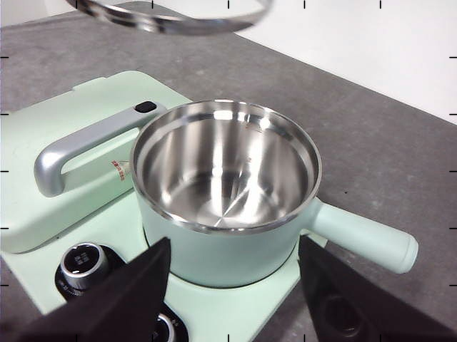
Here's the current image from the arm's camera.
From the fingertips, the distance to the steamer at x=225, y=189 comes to 22.2 cm.
